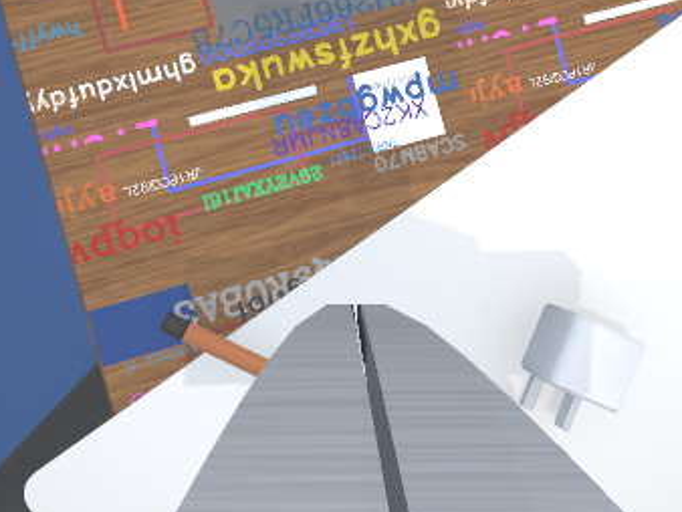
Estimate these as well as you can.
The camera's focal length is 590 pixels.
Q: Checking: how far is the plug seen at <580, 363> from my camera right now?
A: It's roughly 11.8 inches from the lens.
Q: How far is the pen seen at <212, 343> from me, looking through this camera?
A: Close to 11.8 inches.
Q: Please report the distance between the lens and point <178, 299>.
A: Roughly 12.1 inches.
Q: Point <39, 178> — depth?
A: Close to 37.9 inches.
